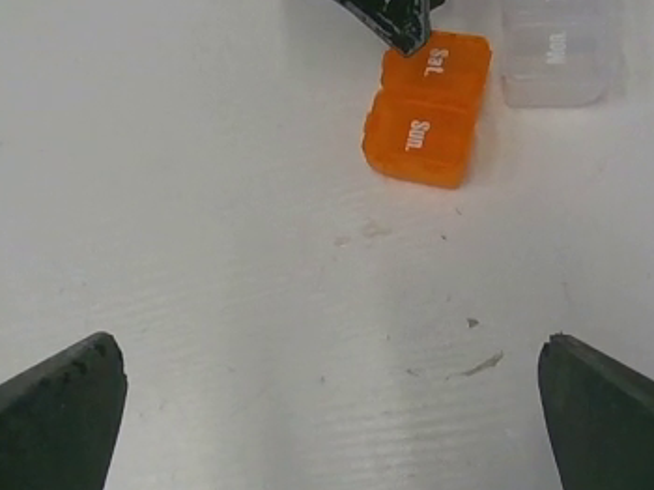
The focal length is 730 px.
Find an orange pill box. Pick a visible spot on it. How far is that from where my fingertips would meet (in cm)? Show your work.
Where the fingertips would meet: at (332, 351), depth ≈ 14.9 cm
Orange pill box: at (421, 124), depth ≈ 27.3 cm
Forward = object depth - fingertip depth = 27.3 - 14.9 = 12.4 cm
Right of the fingertips ≈ 3.2 cm
Down from the fingertips ≈ -7.0 cm
Straight-line distance = sqrt(forward^2 + right^2 + down^2) = sqrt(12.4^2 + 3.2^2 + (-7.0)^2) = 14.6 cm
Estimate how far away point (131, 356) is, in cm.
28.9
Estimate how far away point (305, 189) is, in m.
0.299
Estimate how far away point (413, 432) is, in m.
0.264
